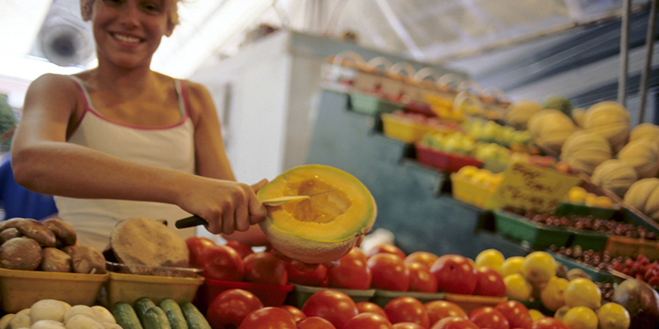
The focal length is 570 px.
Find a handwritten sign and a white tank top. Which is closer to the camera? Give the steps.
Handwritten sign: pixel (531, 187), depth ≈ 160.0 cm
White tank top: pixel (137, 151), depth ≈ 102.3 cm
Depths: 102.3 < 160.0
Answer: white tank top
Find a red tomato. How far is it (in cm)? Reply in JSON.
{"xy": [455, 274], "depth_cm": 99.5}
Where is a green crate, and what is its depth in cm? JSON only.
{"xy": [530, 230], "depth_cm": 153.8}
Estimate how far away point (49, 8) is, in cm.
93.6
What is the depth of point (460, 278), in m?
0.993
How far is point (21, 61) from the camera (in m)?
0.944
